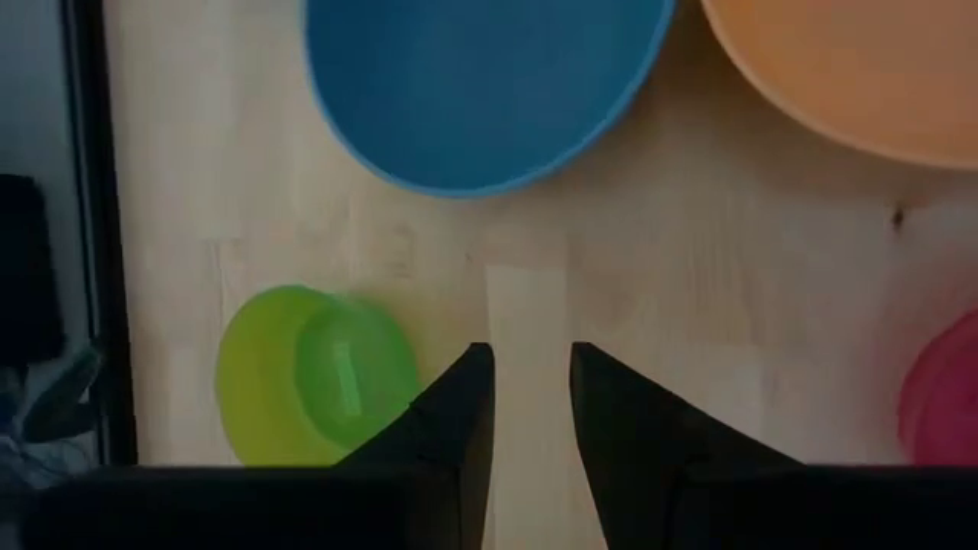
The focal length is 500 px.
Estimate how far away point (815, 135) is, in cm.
20.0
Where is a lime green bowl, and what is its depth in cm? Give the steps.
Pixel: (314, 375)
Opposite edges: (217, 375), (416, 375)
Apparent span = 416 − 217 = 199 px
Real span ≈ 11.5 cm
Depth = focal length × real span / apparent span = 500 × 11.5 / 199 = 28.9 cm
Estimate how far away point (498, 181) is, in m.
0.182
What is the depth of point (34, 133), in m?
0.365
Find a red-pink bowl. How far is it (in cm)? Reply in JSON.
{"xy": [940, 405], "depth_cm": 18.9}
